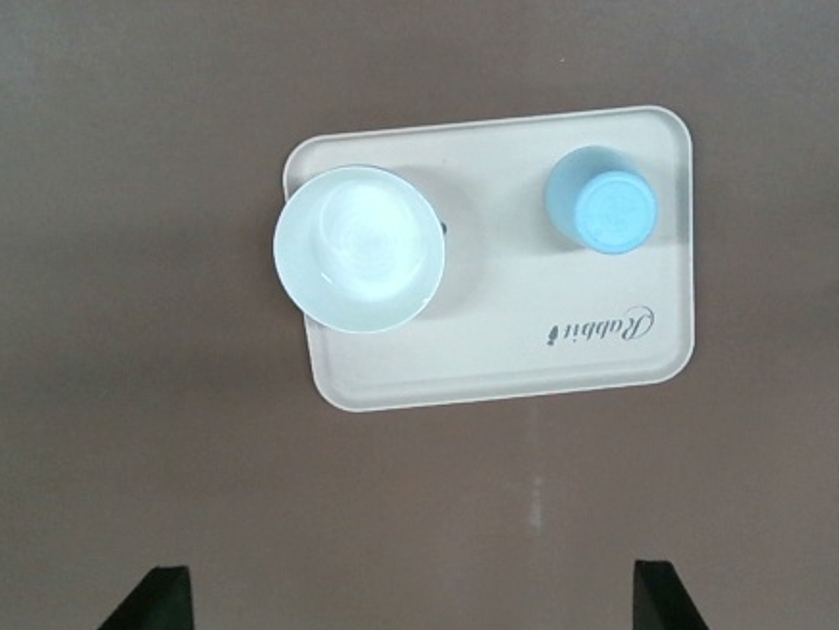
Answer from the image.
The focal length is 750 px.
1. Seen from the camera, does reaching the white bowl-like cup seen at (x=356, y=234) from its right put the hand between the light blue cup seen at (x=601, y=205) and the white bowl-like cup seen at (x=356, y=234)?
Yes
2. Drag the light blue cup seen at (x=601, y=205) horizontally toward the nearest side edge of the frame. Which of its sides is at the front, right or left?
Right
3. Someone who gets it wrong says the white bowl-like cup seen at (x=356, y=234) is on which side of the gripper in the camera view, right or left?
Right
